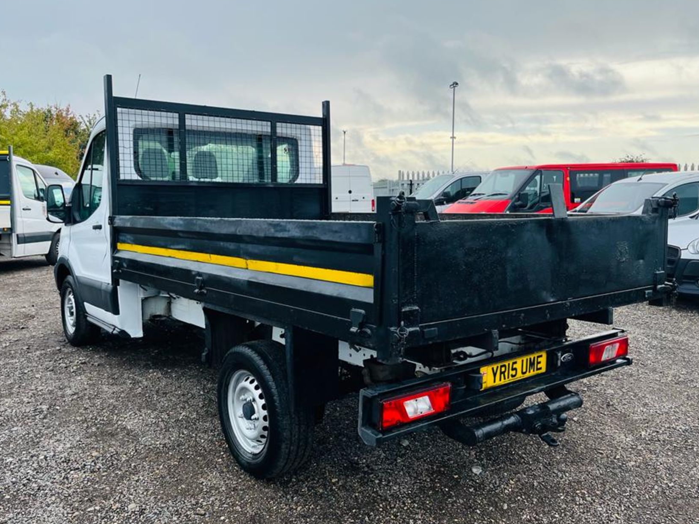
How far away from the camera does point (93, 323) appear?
546 cm

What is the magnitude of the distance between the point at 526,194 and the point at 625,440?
31.4 feet

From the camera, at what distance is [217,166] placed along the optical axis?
508 centimetres

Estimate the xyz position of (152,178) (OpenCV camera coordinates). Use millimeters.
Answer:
(-1653, -698, 4708)

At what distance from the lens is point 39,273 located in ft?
38.6

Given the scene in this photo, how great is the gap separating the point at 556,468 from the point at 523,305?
4.14 ft

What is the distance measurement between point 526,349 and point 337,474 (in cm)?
129

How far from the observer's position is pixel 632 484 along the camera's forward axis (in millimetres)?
3219

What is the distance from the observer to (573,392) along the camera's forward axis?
3309mm

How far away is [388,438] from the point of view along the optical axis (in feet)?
8.06

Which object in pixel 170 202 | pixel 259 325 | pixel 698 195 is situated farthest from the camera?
pixel 698 195

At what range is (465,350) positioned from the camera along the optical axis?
10.5 feet

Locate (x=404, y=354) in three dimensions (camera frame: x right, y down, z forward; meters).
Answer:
(0.24, 0.41, 2.53)

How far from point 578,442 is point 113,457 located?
9.68ft

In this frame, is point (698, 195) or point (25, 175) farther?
point (25, 175)

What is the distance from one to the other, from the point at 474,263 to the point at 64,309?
16.3 ft

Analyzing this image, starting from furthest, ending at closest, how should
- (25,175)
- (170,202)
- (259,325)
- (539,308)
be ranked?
1. (25,175)
2. (170,202)
3. (259,325)
4. (539,308)

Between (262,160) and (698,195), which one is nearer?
(262,160)

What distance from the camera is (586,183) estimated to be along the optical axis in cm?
1476

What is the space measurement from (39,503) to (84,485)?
0.79 ft

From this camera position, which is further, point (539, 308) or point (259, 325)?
point (259, 325)

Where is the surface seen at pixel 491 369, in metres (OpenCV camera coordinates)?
(0.71, 0.54, 2.86)

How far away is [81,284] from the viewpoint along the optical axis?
17.2ft
